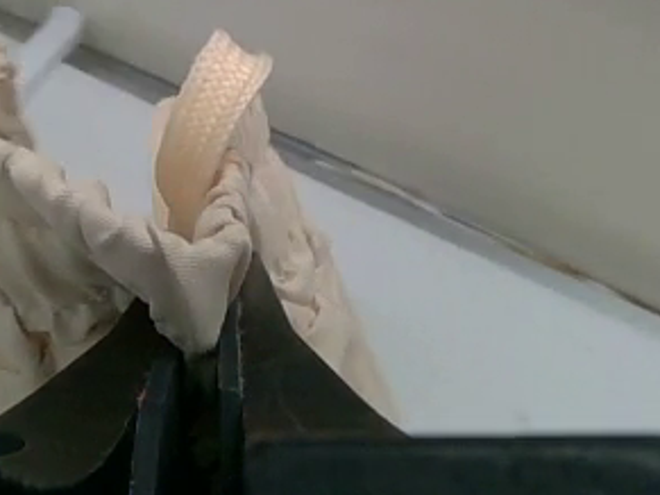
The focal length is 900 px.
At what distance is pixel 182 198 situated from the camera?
13.2 centimetres

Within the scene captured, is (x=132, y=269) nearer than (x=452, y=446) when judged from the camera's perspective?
No

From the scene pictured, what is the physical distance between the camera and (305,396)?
88mm

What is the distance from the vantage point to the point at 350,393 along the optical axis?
90mm

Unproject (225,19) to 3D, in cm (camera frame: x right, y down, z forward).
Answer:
(-8.6, -18.8, 72.3)

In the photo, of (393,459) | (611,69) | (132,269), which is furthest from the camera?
(611,69)

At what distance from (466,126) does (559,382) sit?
0.640 feet

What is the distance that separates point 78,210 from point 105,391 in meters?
0.038

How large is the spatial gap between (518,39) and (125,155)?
324 mm

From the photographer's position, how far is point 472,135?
68.5 centimetres

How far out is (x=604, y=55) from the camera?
593mm

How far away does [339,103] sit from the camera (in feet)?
2.382

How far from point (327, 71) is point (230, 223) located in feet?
1.964

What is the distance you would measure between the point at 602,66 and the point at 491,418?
242 millimetres

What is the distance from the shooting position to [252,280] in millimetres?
128

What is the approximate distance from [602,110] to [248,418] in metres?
0.580

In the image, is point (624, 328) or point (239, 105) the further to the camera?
point (624, 328)

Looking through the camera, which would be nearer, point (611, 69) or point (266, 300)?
point (266, 300)

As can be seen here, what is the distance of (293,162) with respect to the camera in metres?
0.750

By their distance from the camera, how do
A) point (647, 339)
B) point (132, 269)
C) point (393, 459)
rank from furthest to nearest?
point (647, 339) > point (132, 269) > point (393, 459)

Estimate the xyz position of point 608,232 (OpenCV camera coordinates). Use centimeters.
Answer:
(20.5, -1.2, 68.6)

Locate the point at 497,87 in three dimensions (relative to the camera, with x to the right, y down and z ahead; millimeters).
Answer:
(119, -115, 646)

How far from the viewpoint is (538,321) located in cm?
66.7
